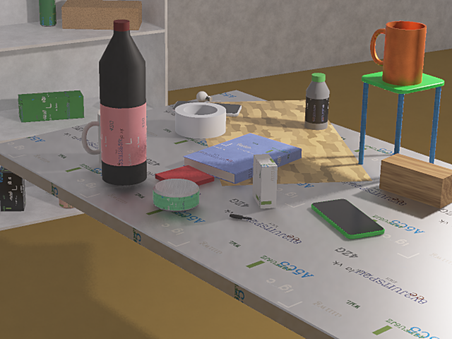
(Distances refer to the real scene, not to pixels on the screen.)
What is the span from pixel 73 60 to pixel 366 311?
7.134 ft

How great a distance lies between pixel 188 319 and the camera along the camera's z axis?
8.912 ft

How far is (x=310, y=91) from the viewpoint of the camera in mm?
2286

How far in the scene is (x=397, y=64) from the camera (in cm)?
197.7

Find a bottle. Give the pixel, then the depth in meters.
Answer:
(317, 103), 2.286 meters

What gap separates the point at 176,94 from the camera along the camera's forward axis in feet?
15.22

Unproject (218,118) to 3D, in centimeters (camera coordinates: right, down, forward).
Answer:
(-1.6, -11.2, 224.1)

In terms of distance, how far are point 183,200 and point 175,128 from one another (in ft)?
1.49

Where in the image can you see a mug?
(401, 52)

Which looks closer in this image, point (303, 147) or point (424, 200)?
point (424, 200)

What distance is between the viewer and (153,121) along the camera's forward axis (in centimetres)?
234.5

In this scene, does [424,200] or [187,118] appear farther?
[187,118]

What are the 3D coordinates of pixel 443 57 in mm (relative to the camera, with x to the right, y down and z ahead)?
(1136, -583, 5353)

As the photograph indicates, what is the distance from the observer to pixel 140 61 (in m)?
1.92

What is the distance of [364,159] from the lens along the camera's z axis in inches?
83.96

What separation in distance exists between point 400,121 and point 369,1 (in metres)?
3.26

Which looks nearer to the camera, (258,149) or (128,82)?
(128,82)

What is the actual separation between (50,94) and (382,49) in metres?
2.41

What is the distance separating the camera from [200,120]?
2226mm
